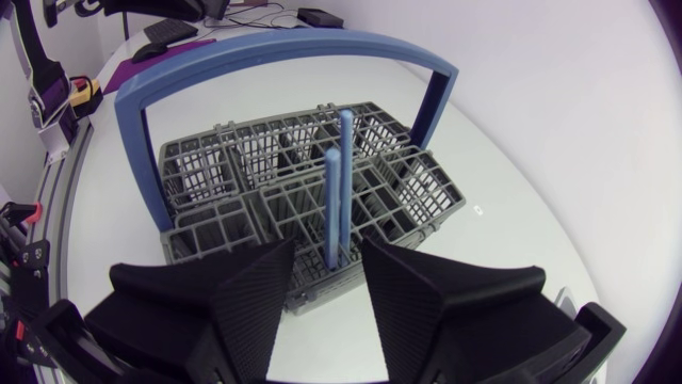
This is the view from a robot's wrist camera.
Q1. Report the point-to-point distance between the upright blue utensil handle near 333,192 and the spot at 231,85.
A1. 45.7cm.

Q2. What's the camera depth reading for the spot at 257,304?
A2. 7.6cm.

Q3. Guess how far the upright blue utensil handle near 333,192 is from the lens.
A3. 10.3cm.

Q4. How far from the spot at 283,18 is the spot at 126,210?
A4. 106.3cm.

